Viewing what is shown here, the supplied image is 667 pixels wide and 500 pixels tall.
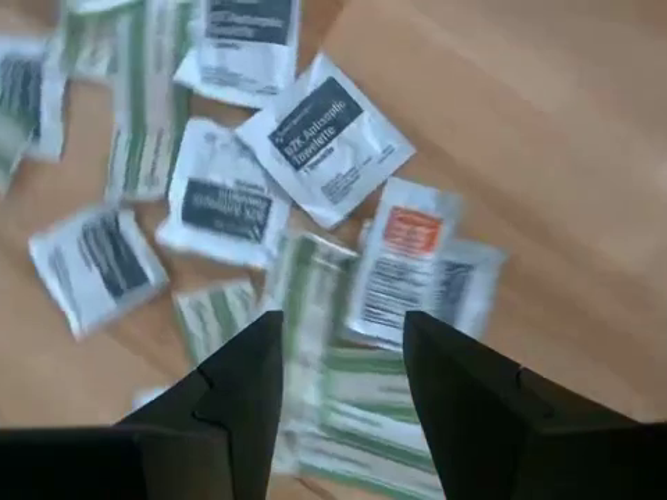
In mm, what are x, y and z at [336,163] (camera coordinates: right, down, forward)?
(1, -35, 183)

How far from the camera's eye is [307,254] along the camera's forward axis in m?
0.186

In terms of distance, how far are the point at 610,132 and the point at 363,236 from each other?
0.334ft

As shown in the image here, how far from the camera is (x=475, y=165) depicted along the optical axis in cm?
18.1

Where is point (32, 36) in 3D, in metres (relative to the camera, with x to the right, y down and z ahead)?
(-0.134, -0.095, 0.191)

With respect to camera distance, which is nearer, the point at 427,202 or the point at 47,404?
the point at 427,202

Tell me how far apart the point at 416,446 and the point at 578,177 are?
124 millimetres

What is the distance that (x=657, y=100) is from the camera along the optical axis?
175mm

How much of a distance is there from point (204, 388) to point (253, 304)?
0.124m

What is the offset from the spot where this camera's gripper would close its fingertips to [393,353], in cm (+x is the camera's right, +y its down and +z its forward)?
(2.0, 2.4, 7.5)

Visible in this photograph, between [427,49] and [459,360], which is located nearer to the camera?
[459,360]

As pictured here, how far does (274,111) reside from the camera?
0.184m

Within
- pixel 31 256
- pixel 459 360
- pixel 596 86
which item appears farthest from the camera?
pixel 31 256

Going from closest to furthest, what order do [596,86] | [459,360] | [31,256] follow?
[459,360] → [596,86] → [31,256]

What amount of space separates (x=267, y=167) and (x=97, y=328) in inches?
4.19

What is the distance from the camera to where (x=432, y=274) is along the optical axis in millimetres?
179

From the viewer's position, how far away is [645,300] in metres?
0.178

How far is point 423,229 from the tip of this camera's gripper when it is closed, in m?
0.082

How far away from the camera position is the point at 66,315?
19.8 cm

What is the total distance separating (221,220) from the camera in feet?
0.613

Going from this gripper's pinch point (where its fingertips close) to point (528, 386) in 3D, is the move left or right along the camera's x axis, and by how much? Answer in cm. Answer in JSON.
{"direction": "right", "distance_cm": 2.5}

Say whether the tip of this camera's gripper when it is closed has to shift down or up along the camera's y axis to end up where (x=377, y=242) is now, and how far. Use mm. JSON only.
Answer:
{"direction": "up", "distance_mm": 22}

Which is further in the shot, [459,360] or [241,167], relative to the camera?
[241,167]

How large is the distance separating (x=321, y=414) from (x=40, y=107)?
0.183m

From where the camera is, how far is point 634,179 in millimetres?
177

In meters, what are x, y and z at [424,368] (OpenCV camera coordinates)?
(0.018, 0.024, 0.091)

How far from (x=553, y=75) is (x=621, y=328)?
0.101 m
